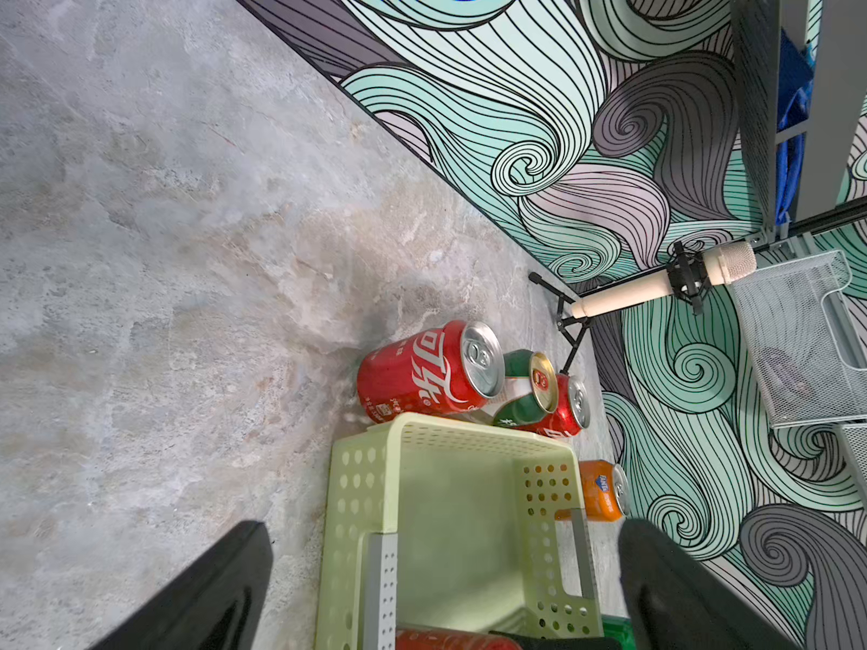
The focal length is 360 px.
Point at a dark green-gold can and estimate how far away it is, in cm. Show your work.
Pixel: (527, 398)
Edges: (510, 427), (542, 353)
Apparent size = sqrt((542 - 510)^2 + (427 - 353)^2) = 81 px
Real size ≈ 7.1 cm
Depth = focal length * real size / apparent size = 360 * 7.1 / 81 = 31.6 cm
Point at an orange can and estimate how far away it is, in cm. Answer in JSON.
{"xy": [603, 479], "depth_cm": 41.5}
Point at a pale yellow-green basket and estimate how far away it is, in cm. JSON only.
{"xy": [466, 486], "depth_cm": 38.2}
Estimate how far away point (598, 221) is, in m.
0.70
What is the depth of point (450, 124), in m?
0.49
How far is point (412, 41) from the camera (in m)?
0.39
